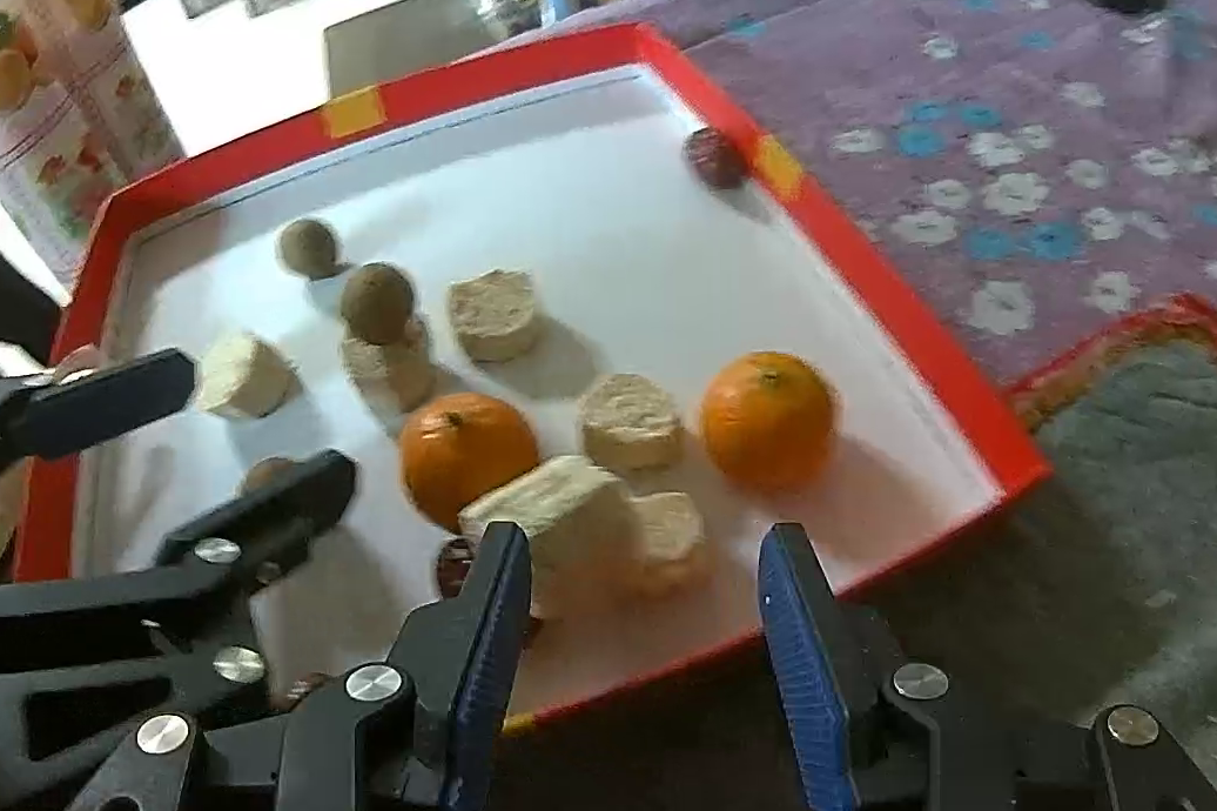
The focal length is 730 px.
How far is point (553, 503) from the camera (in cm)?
14.0
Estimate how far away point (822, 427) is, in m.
0.167
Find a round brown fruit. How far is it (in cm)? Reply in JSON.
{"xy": [375, 303], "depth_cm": 18.2}
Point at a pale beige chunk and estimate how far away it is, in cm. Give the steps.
Position in the image: (629, 415)
Opposite edges: (580, 429), (679, 414)
Span in the image = sqrt((679 - 580)**2 + (429 - 414)**2) = 100 px
True span ~ 2.5 cm
Depth = focal length * true span / span in the image = 730 * 2.5 / 100 = 18.2 cm
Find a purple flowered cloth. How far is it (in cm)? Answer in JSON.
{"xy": [1053, 165], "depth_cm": 26.5}
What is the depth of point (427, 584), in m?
0.171
